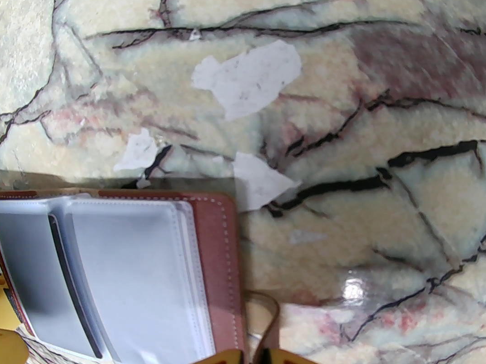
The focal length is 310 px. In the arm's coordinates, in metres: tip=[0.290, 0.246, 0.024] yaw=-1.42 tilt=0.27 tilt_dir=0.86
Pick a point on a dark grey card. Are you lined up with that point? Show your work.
Dark grey card: at (36, 268)
Going straight down, the gripper lands at: (274, 295)
Error right in the image ≈ -0.117 m
Error up in the image ≈ 0.000 m
Image right, in the arm's axes = (cos(yaw), sin(yaw)) = (cos(-1.42), sin(-1.42)) = (0.150, -0.989)
Image up, in the arm's axes = (-sin(yaw), cos(yaw)) = (0.989, 0.150)
Move = error right × image right + error up × image up = -0.117 × (0.150, -0.989) + 0.000 × (0.989, 0.150) = (-0.018, 0.116) m
Target = tip + move = (0.290, 0.246) + (-0.018, 0.116) = (0.272, 0.362) m
Distance to move = √((-0.018)² + 0.116²) = 0.117 m
Lined up (within 0.02 m)? 0.117 ≥ 0.02, so no
